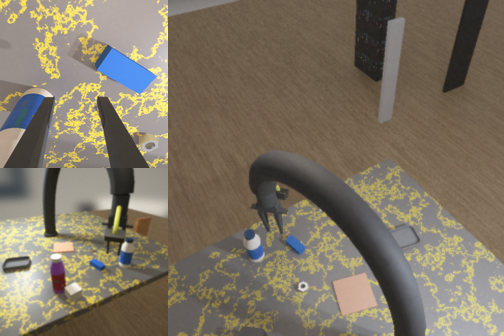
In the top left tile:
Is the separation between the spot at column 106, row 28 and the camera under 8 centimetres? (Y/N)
N
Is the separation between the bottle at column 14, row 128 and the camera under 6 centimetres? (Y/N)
N
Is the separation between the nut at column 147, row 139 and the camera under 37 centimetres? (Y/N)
Y
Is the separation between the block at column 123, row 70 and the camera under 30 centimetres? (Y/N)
Y
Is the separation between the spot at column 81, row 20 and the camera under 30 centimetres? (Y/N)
Y
